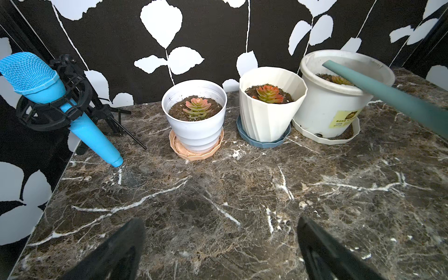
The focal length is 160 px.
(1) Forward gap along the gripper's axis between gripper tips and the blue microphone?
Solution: 148 mm
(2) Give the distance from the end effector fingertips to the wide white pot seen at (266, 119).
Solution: 250 mm
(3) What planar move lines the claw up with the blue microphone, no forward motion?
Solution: 238 mm left, 57 mm up
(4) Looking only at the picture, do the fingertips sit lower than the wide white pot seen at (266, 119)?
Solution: yes
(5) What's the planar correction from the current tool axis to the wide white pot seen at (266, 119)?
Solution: 93 mm right, 26 mm down
